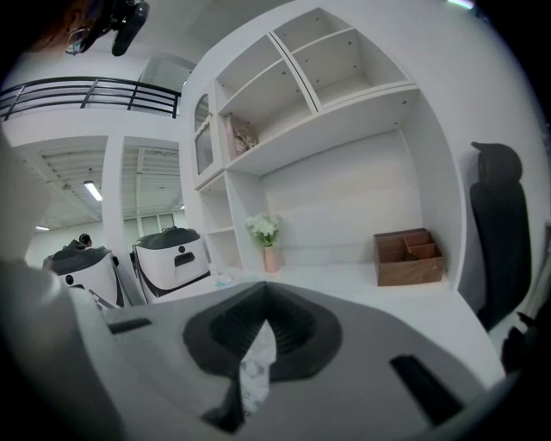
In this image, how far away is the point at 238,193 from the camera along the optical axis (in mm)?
547

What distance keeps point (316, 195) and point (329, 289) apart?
1.214 ft

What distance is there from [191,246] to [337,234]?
969 mm

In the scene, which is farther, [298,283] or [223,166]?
[223,166]

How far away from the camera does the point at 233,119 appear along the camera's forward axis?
0.526m

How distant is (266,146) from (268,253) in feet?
1.447

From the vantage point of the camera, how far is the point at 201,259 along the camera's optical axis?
3.072 feet

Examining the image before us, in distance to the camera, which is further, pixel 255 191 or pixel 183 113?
pixel 183 113

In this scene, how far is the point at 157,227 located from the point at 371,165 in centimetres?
496.4

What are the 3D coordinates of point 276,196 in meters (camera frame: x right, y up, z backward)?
(0.029, 0.123, -0.656)

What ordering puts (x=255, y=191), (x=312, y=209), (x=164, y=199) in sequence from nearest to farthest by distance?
(x=312, y=209)
(x=255, y=191)
(x=164, y=199)

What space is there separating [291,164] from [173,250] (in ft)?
3.019

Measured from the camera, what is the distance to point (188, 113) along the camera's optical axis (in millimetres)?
1155

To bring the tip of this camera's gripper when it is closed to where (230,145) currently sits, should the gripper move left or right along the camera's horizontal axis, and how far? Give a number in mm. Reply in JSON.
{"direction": "left", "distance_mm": 174}

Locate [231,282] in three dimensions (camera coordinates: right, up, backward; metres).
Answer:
(-0.177, -0.272, -0.530)

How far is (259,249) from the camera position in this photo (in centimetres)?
59.7

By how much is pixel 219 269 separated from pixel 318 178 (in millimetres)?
643

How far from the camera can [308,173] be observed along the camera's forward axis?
0.543m

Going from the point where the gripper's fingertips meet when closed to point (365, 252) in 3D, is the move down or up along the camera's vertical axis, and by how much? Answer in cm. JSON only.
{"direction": "down", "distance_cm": 7.3}

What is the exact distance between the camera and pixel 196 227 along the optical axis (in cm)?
123.9

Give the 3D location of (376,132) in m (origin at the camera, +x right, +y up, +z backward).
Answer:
(0.385, 0.324, -0.340)

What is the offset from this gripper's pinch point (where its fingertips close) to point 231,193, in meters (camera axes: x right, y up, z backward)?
(-0.158, 0.166, -0.408)

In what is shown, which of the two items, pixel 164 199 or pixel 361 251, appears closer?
pixel 361 251

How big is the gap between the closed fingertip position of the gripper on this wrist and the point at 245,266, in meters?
0.450

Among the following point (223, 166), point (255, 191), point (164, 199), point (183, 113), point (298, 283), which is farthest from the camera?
point (164, 199)

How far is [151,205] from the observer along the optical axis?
121.68 inches

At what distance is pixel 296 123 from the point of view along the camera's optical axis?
0.303 metres
